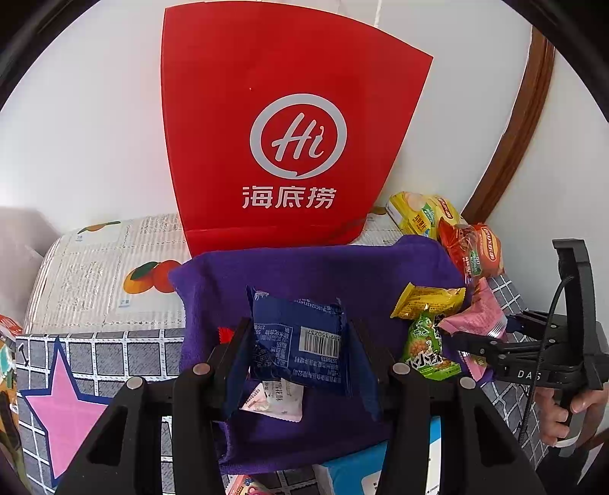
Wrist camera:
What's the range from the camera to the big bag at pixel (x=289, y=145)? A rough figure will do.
Roughly 18 cm.

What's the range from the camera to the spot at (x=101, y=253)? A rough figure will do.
Roughly 24 cm.

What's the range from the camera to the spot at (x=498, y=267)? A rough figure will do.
Roughly 34 cm.

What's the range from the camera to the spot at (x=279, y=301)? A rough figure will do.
Roughly 11 cm.

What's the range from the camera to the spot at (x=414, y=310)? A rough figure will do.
Roughly 25 cm.

